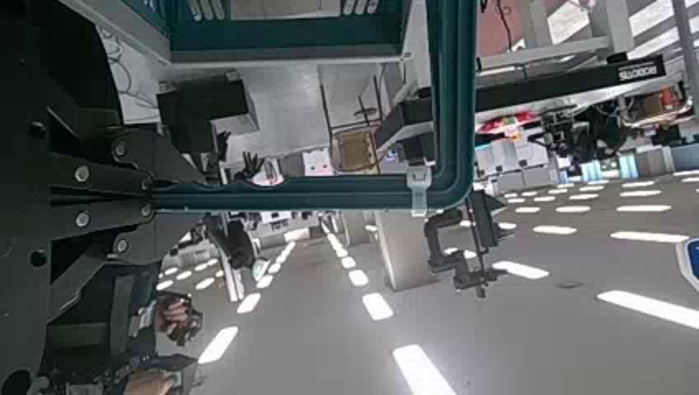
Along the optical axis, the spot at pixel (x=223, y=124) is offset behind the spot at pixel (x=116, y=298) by 1.62 metres.
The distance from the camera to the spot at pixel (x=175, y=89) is 2.44 metres.
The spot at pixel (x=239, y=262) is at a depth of 2.42 metres.
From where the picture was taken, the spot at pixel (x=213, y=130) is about 2.46 metres away.
